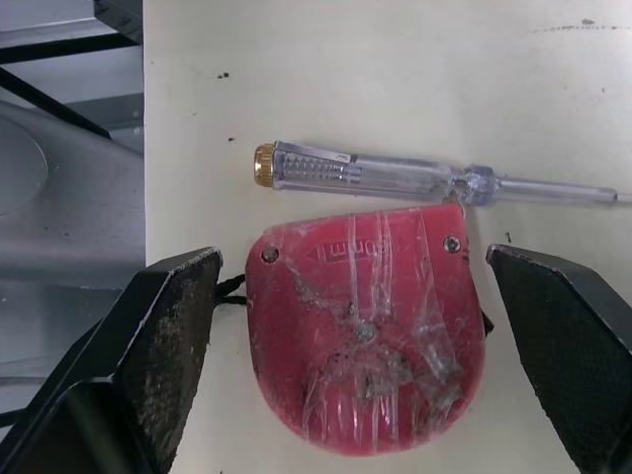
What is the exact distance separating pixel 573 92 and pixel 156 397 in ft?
0.51

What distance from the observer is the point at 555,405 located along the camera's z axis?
0.07 m

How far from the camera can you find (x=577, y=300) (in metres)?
0.07

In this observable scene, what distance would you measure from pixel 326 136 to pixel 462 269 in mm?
60

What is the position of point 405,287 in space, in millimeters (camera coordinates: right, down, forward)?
(21, 11, 91)

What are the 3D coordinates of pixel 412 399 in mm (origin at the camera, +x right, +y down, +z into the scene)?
(21, 35, 86)

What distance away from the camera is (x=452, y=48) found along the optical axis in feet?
0.45

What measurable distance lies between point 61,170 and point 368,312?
0.668 ft

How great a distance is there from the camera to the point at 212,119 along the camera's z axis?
0.13 meters

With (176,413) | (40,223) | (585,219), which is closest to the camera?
(176,413)

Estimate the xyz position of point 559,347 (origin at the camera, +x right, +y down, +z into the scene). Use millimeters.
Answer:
(45, 20, 72)

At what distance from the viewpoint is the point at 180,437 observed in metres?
0.07

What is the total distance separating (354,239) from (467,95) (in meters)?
0.07

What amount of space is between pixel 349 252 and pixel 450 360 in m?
0.03

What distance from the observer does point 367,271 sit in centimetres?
9.2

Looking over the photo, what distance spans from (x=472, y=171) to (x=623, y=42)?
83 millimetres

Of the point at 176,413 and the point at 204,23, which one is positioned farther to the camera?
the point at 204,23

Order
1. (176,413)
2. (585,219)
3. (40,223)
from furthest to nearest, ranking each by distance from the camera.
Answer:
(40,223) > (585,219) > (176,413)

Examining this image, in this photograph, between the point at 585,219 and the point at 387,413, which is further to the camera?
the point at 585,219

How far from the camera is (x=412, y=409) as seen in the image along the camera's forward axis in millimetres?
85

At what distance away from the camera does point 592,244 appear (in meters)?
0.12

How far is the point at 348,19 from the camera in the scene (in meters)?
0.14
